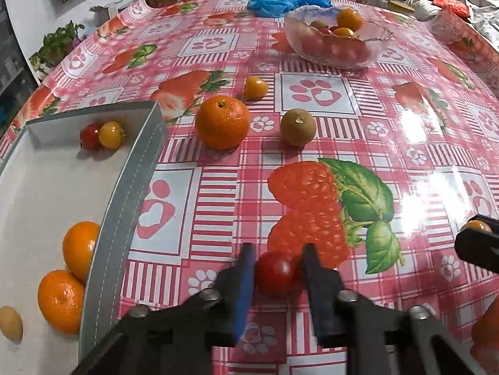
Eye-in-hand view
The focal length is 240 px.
Question: Does nudging the tiny orange fruit seen at [80, 238] toward the right edge of the picture mean closing in on the red cherry tomato seen at [276, 267] sideways?
Answer: Yes.

Question: Turned a quarter turn clockwise, would the red cherry tomato seen at [276, 267] sit above the tiny orange fruit seen at [80, 238] in the picture?
Answer: No.

Question: Would a depth camera at this viewpoint give the small tan fruit seen at [299, 127] a greater depth reading than the tiny orange fruit seen at [80, 238]?
Answer: Yes.

Question: If the robot collected items in top-down order as shown in the photo, which of the red cherry tomato seen at [276, 267] or the small tan fruit seen at [299, 127] would be collected later?
Answer: The red cherry tomato.

Question: Assuming they are the same real size, which would fill less of this camera's frame, the tiny orange fruit seen at [80, 238] or the small tan fruit seen at [299, 127]?
Answer: The small tan fruit.

